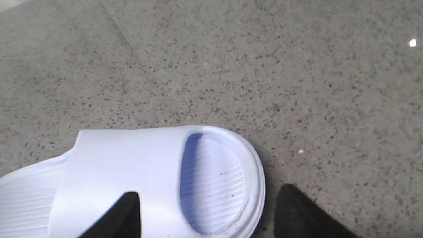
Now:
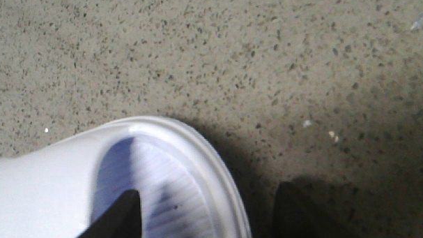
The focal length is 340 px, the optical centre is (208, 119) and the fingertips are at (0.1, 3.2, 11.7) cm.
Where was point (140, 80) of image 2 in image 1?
[204, 111]
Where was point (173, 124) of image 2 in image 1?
[229, 131]
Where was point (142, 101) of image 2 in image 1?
[203, 123]
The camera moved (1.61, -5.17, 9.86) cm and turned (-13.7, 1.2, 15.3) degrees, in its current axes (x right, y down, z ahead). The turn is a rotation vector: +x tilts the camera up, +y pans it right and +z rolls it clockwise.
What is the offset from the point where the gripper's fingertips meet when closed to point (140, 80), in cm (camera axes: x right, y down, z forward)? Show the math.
Match in image 1: (204, 111)
Lens distortion: small
Corrected for the turn = (204, 111) rotated by (13.7, -1.2, -15.3) degrees = (184, 31)
Parallax in y = 31 - 80 = -49 px
Pixels from centre = 31 - 119 = -88 px
Depth = (focal length * move down - pixels from centre * move ahead) / parallax = (340 * (-5.17) - (-88) * 9.86) / (-49) = (-1757.8 - (-867.68)) / (-49) = -890.12 / (-49) = 18.2 cm
Right of the camera = (x - centre x) * depth / focal length = (140 - 208) * 18.2 / 340 = -3.6 cm
Down from the camera = (y - centre y) * depth / focal length = (80 - 119) * 18.2 / 340 = -2.1 cm
Offset = (right, down, depth) - fingertips = (-3.6, -2.1, 18.2) - (0.1, 3.2, 11.7) = (-3.7, -5.3, 6.5) cm
Between the fingers? no
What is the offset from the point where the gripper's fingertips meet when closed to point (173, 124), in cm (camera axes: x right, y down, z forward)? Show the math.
Match in image 1: (229, 131)
Lens distortion: small
Corrected for the turn = (229, 131) rotated by (13.7, -1.2, -15.3) degrees = (214, 45)
Parallax in y = 45 - 124 = -79 px
Pixels from centre = 45 - 119 = -74 px
Depth = (focal length * move down - pixels from centre * move ahead) / parallax = (340 * (-5.17) - (-74) * 9.86) / (-79) = (-1757.8 - (-729.64)) / (-79) = -1028.16 / (-79) = 13.0 cm
Right of the camera = (x - centre x) * depth / focal length = (173 - 208) * 13.0 / 340 = -1.3 cm
Down from the camera = (y - centre y) * depth / focal length = (124 - 119) * 13.0 / 340 = 0.2 cm
Offset = (right, down, depth) - fingertips = (-1.3, 0.2, 13.0) - (0.1, 3.2, 11.7) = (-1.4, -3.0, 1.3) cm
Between the fingers? no
